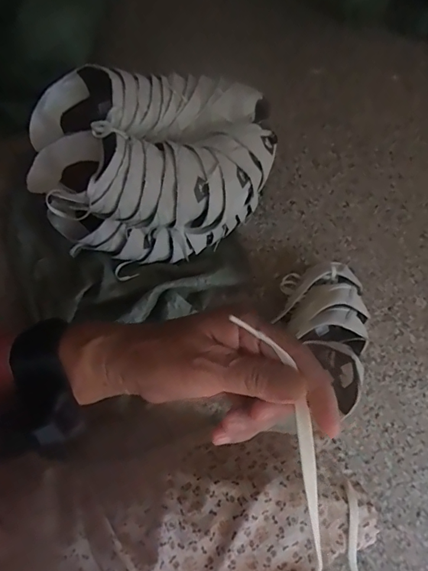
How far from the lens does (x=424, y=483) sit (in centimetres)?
78.5

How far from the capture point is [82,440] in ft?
2.67

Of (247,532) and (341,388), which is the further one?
(341,388)

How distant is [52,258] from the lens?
0.95 m

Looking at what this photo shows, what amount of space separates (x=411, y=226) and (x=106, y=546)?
966mm

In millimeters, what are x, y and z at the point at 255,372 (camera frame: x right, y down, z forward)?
(23, 48, 238)

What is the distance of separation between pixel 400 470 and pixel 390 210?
1.985ft

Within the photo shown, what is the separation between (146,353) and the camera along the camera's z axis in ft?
0.85

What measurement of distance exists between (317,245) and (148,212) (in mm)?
429

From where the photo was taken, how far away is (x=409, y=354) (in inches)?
35.26

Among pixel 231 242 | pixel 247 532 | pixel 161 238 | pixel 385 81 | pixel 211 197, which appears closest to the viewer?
pixel 247 532

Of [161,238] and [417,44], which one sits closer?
[161,238]

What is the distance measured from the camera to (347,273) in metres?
0.84

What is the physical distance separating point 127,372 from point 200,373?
52mm

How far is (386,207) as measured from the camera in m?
1.08

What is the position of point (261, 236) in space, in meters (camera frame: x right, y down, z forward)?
(0.112, -0.116, 1.014)

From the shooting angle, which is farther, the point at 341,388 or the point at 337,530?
the point at 341,388

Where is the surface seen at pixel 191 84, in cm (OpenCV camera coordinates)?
(-4.5, -40.4, 86.5)

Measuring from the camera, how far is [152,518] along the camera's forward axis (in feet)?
1.21

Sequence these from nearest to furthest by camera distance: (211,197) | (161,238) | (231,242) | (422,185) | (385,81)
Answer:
(211,197) < (161,238) < (231,242) < (422,185) < (385,81)

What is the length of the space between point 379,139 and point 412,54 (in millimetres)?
447

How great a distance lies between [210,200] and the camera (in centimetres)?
79.0

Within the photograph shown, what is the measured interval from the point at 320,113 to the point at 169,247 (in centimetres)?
66.1
